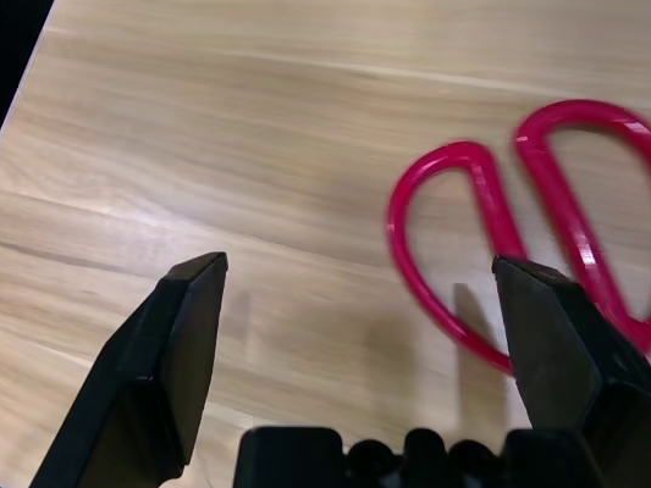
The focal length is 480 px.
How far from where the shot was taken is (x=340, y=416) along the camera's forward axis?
15.7 cm

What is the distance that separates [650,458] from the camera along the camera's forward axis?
0.234 feet

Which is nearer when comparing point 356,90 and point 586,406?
point 586,406

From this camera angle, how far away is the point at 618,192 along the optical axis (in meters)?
0.157

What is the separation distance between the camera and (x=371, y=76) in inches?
7.37

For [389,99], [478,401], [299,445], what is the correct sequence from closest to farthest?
1. [299,445]
2. [478,401]
3. [389,99]

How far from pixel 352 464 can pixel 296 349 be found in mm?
107

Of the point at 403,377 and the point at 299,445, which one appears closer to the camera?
the point at 299,445

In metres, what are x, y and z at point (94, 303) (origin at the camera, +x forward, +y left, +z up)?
(0.189, 0.090, -0.023)

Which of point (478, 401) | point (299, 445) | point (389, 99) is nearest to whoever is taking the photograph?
point (299, 445)

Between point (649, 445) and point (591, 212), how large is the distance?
0.102 m

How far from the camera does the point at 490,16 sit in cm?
18.3

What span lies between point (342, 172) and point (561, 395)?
11.2cm

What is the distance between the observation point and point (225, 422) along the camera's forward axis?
165mm

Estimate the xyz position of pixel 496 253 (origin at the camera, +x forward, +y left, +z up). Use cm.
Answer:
(15.8, -5.6, -0.3)

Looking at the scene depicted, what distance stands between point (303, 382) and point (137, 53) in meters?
0.162

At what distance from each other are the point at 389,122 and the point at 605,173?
76 millimetres

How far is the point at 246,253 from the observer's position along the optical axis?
0.180 meters

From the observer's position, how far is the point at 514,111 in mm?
171

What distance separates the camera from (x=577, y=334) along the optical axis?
0.284 ft

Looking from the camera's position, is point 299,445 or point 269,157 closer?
point 299,445

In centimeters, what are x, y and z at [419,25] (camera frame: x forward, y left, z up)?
(18.8, -3.7, 8.6)

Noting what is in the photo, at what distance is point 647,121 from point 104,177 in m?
0.206
